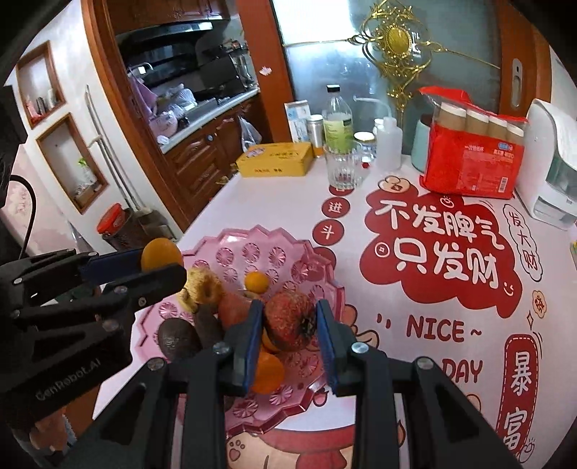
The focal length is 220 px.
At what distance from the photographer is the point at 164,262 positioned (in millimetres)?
124

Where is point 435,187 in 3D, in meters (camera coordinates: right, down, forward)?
(0.313, -0.131, 0.386)

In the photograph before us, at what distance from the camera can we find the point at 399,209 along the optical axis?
38.6 centimetres

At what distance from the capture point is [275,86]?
499 mm

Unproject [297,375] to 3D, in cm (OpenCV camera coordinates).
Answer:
(0.8, 13.4, 20.6)

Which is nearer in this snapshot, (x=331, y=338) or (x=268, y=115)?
(x=331, y=338)

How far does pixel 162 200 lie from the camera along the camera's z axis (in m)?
1.106

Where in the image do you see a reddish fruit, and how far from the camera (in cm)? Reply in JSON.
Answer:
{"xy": [288, 320], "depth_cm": 10.4}

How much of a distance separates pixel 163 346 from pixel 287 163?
45.2 cm

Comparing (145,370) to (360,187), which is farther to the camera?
(360,187)

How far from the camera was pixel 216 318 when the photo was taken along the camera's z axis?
0.255m

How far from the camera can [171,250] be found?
0.420 ft

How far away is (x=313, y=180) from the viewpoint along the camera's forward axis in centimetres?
49.7

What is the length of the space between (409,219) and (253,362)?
0.384m

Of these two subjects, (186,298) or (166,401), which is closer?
(166,401)

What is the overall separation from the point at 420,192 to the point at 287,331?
0.449m

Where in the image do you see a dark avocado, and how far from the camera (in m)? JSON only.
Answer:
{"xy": [179, 339], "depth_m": 0.221}

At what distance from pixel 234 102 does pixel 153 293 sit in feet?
6.000

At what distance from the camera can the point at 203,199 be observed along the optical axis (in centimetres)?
140.6
